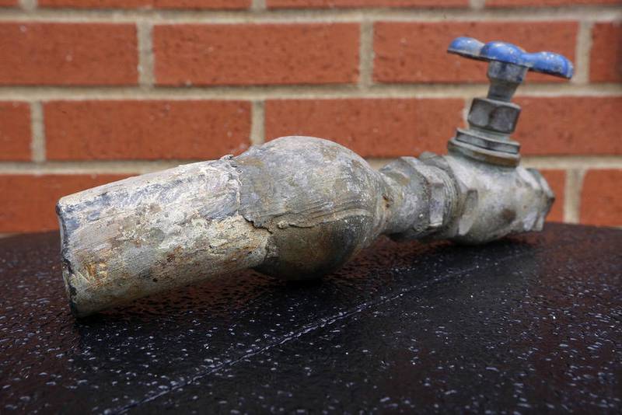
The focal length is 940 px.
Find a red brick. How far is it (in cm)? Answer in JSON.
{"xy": [145, 129], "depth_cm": 88.6}
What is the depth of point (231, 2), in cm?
86.7
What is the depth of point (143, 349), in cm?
55.7
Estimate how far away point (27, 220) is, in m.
0.908
